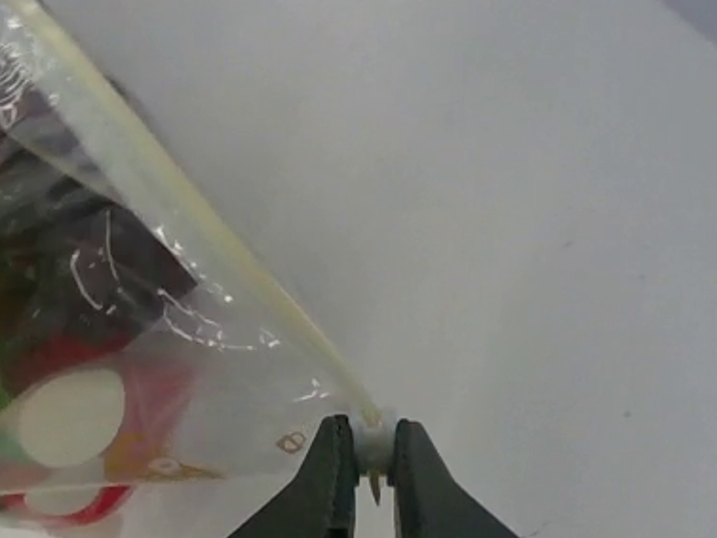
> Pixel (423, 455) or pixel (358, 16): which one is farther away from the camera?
pixel (358, 16)
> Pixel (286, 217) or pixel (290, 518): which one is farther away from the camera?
pixel (286, 217)
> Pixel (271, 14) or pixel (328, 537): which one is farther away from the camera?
pixel (271, 14)
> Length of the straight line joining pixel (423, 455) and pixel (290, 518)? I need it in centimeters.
approx. 3.3 cm
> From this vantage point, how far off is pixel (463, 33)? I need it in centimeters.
approx. 50.4 cm
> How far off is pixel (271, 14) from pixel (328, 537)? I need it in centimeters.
approx. 42.2 cm
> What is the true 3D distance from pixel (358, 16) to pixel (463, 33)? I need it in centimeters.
approx. 7.3 cm
